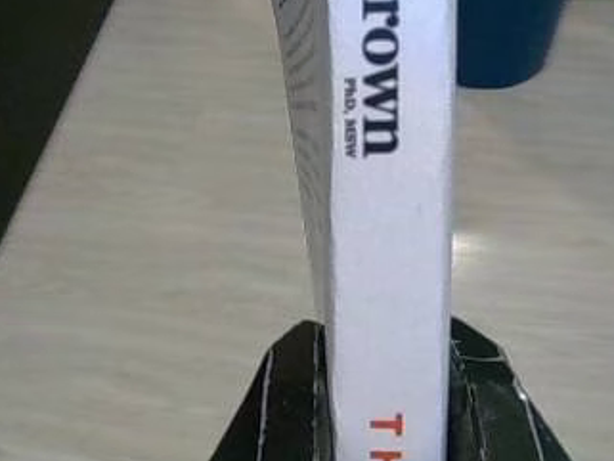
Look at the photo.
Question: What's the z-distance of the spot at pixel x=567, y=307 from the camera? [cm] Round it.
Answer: ~93 cm.

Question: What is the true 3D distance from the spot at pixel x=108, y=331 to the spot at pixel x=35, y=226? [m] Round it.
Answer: ~0.23 m.

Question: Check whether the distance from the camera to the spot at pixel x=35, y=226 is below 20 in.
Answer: Nope.

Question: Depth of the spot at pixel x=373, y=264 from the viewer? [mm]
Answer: ~69 mm.

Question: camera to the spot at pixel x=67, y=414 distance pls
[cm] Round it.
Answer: ~89 cm.

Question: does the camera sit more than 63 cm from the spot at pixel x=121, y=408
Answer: Yep.

